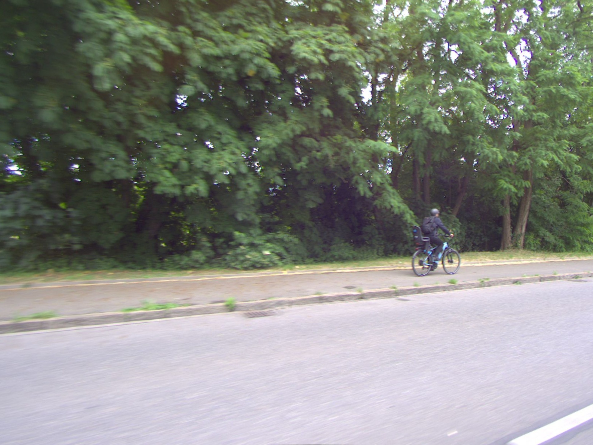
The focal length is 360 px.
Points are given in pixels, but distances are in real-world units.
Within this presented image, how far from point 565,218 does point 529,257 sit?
280 inches

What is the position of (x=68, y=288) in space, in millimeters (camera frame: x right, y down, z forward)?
(-4184, 1170, 6925)

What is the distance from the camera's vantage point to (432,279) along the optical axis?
904 cm

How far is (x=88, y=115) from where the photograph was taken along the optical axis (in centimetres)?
800

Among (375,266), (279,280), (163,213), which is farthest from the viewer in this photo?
(163,213)

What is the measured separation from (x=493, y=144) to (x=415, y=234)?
17.8 feet

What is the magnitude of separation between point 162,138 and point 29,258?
3.88 metres

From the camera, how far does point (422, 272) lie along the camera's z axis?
10114 mm

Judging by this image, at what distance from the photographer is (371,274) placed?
31.3ft

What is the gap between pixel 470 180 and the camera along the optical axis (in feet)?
54.6

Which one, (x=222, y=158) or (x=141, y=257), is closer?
(x=222, y=158)

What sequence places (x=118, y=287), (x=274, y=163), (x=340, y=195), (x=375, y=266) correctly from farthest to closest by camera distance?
(x=340, y=195)
(x=375, y=266)
(x=274, y=163)
(x=118, y=287)

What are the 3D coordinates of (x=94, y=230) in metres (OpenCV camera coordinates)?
(-5.23, 0.21, 9.77)

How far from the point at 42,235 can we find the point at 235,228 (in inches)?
203

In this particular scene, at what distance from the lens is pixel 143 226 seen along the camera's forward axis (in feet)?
39.4

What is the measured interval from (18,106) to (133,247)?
532 cm

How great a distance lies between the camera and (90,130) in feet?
25.3

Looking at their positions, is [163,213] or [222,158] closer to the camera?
[222,158]

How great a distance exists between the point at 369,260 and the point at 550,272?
225 inches

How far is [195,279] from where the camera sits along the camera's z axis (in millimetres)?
8358

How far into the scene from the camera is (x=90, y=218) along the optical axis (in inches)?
375

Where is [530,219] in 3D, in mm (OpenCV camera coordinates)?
(12400, -162, 18684)

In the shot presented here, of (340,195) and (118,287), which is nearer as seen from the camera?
(118,287)
